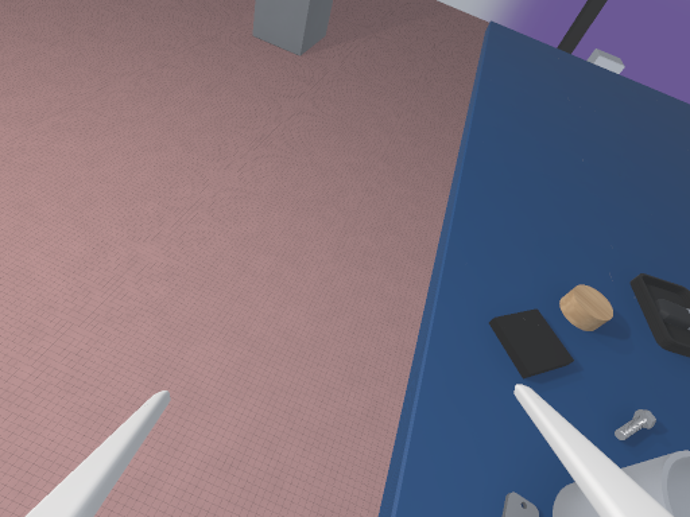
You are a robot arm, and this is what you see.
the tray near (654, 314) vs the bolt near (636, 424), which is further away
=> tray
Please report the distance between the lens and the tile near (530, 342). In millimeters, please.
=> 328
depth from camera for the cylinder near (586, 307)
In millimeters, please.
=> 359
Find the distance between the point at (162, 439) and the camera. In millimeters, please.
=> 815
